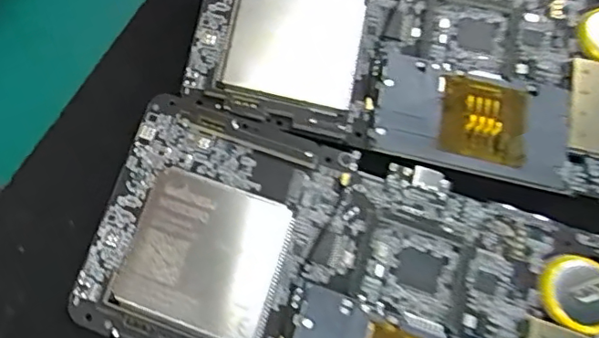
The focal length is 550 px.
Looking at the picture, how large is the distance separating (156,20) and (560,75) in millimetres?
132

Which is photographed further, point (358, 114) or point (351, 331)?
point (358, 114)

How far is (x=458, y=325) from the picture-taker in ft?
0.548

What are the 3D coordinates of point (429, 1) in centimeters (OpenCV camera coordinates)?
(4.2, -5.6, 19.2)

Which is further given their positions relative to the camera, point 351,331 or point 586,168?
point 586,168

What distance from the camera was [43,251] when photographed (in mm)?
153

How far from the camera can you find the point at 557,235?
0.584 feet

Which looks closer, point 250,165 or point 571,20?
point 250,165

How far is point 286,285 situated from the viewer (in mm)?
162

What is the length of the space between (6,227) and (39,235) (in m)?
0.011

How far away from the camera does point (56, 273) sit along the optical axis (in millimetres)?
152

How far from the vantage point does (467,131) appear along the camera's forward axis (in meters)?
0.184

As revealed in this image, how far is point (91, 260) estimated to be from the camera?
153 millimetres

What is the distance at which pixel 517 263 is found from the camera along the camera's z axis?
0.175 meters

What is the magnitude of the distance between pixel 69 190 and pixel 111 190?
13 millimetres

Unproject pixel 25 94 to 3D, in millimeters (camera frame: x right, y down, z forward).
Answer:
(-93, -25, 171)

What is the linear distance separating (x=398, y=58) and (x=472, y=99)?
2.5 cm

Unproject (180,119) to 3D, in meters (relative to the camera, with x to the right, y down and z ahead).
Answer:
(-0.037, -0.015, 0.166)

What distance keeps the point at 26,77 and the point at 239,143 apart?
0.258ft

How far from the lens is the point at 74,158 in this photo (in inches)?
6.34
